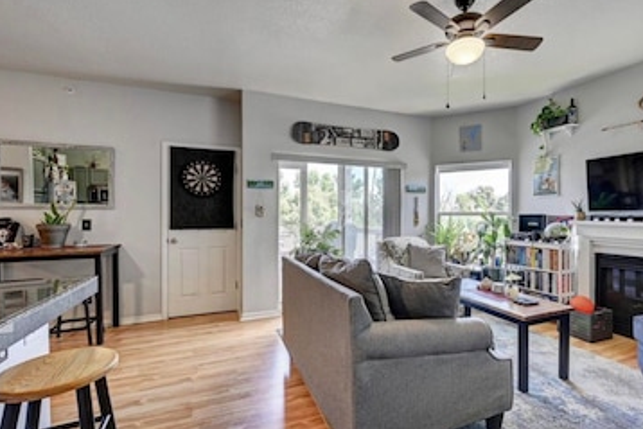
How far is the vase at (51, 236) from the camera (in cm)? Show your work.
Endpoints: (36, 228), (71, 228)
Physical size ~ 30.8 cm
Size in pixels = 71 - 36 = 35 px
Focal length ~ 380 px
Distance from the camera = focal length * physical size / size in pixels = 380 * 30.8 / 35 = 334.4 cm
